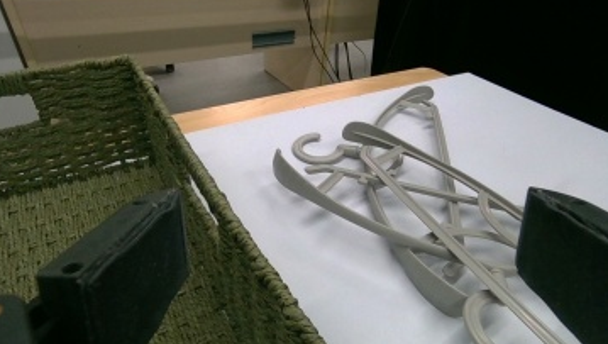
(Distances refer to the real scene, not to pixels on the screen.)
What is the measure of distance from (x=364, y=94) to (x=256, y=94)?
1.402m

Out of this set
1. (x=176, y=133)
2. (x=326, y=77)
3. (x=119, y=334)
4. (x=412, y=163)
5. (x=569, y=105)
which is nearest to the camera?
(x=119, y=334)

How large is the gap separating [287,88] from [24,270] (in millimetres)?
1858

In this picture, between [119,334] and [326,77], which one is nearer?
[119,334]

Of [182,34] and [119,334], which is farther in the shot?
[182,34]

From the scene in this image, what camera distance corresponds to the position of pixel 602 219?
0.074 m

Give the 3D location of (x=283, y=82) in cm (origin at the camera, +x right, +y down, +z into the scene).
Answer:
(-11.4, -51.3, 212.2)

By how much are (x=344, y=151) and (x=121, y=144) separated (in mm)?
243

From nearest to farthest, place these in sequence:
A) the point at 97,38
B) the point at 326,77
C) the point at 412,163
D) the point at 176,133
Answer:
the point at 176,133 → the point at 412,163 → the point at 97,38 → the point at 326,77

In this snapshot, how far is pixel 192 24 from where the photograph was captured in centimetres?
140.9

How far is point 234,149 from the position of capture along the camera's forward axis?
44.2cm

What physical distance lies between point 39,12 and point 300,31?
97.7 centimetres

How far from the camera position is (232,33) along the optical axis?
4.986 feet

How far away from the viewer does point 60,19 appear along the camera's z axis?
117.2 cm

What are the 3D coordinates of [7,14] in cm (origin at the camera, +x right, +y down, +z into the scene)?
(-85.9, -45.7, 109.6)

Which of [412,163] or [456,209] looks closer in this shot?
[456,209]

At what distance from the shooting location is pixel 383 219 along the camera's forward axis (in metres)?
0.350

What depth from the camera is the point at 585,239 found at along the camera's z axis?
0.073m

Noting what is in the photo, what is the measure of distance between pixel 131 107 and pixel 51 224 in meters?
0.126

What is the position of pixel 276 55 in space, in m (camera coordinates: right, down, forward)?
(-0.152, -0.667, 2.118)

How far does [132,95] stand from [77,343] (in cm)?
33.8

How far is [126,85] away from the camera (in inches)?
13.73

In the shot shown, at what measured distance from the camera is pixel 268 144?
0.455 metres
